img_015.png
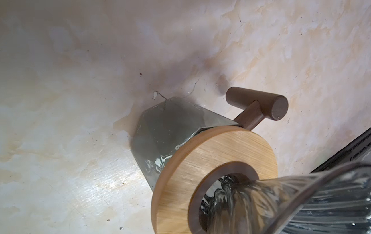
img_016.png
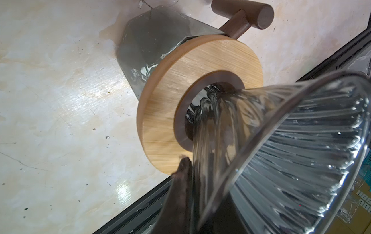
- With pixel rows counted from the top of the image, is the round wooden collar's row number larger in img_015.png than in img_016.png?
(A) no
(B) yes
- B
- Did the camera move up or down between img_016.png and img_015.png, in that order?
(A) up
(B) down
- A
